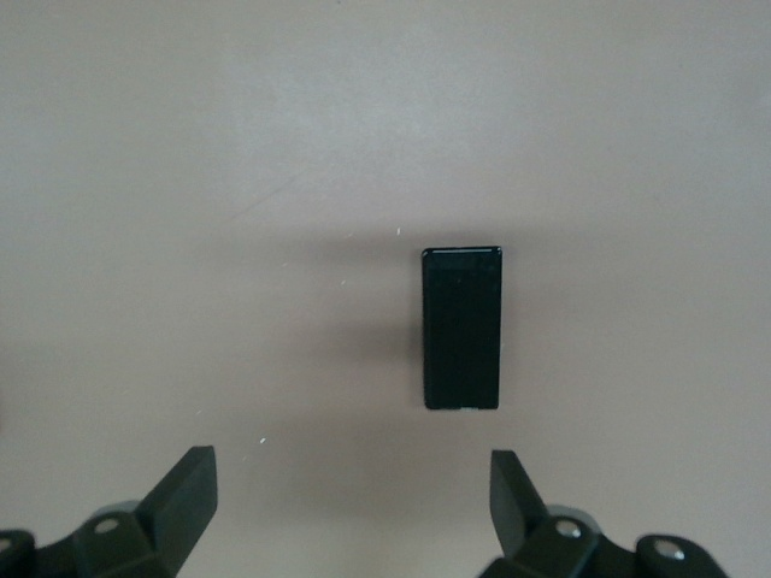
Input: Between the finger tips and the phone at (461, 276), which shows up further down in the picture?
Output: the finger tips
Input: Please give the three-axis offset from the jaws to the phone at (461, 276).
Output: 78 mm right; 43 mm up; 257 mm forward
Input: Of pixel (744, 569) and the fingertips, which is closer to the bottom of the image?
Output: pixel (744, 569)
